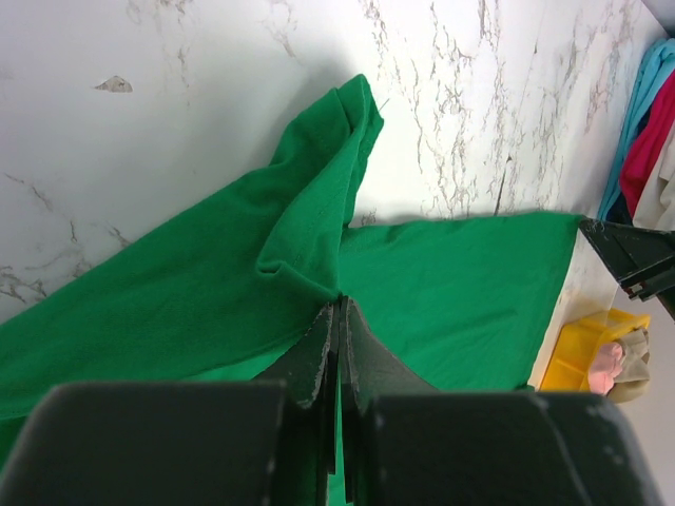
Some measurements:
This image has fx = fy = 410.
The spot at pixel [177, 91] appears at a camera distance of 16cm.
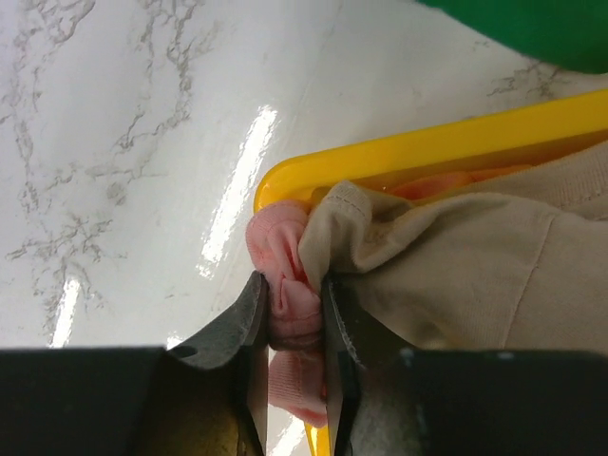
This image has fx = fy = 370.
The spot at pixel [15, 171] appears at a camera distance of 22cm.
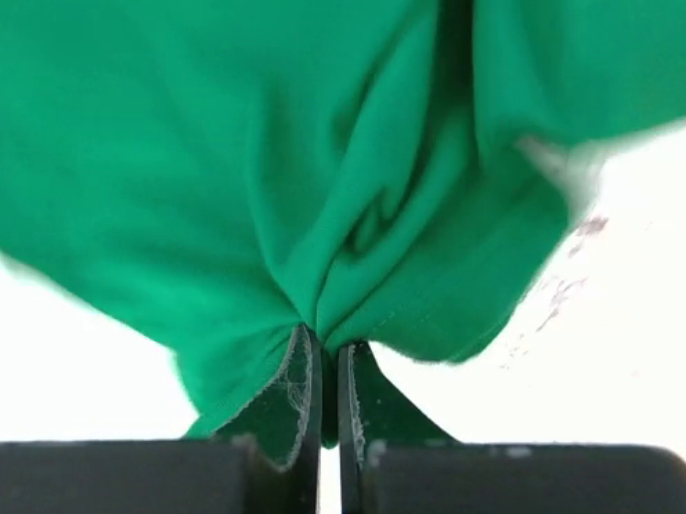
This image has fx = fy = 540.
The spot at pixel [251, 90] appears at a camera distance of 21cm.
